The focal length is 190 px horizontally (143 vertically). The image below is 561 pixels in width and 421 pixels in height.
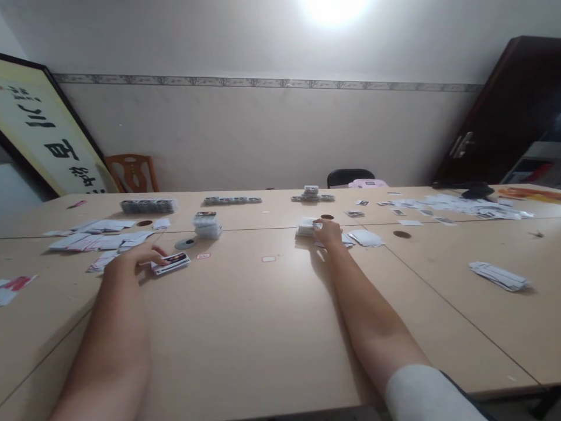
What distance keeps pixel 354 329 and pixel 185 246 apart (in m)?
0.505

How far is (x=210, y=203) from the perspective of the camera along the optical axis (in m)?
0.902

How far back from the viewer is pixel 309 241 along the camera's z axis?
58.3 centimetres

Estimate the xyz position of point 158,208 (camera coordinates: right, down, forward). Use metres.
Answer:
(-0.526, -0.013, 0.791)

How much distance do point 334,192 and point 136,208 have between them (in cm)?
98.5

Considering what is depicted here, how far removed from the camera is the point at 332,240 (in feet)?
1.519

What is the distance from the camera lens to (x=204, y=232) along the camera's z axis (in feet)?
1.900

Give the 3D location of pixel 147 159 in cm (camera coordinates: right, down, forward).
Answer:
(-141.7, -71.2, 194.6)

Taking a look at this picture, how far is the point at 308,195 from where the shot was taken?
3.081ft

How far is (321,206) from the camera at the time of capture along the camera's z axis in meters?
0.887

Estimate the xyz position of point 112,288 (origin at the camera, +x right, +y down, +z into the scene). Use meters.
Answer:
(-0.279, 0.173, 0.302)

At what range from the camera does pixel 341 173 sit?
170.0 cm

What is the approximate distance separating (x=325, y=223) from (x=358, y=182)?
1.305 m

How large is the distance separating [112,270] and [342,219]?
708 millimetres

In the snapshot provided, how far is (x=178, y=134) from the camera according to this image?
1.989 meters

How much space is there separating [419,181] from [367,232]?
238.4 centimetres

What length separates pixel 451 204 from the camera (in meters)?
0.934

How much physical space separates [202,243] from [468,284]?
70.9 centimetres
